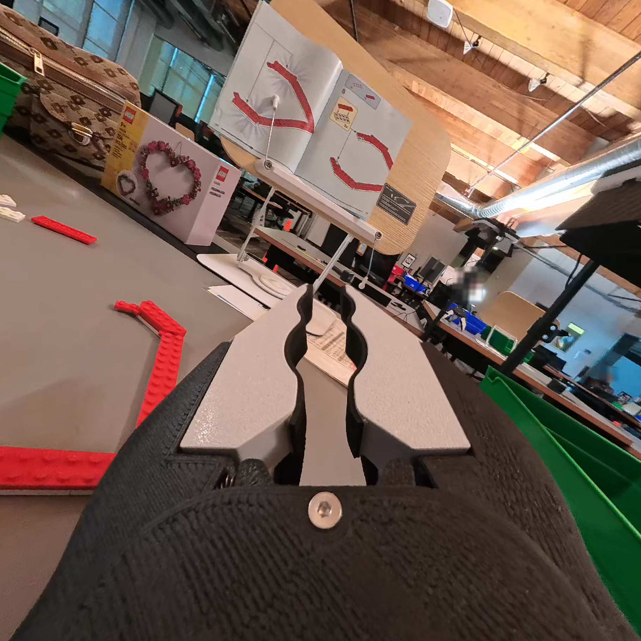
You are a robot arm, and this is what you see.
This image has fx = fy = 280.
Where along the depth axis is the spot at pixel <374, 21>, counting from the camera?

~3.625 meters.

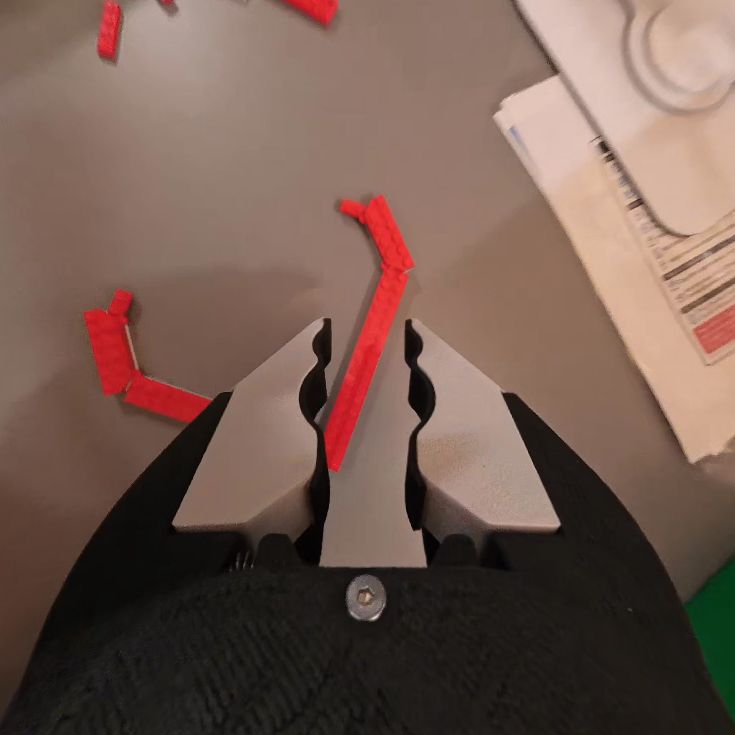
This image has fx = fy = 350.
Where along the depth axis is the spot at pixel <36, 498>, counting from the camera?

~0.200 meters.

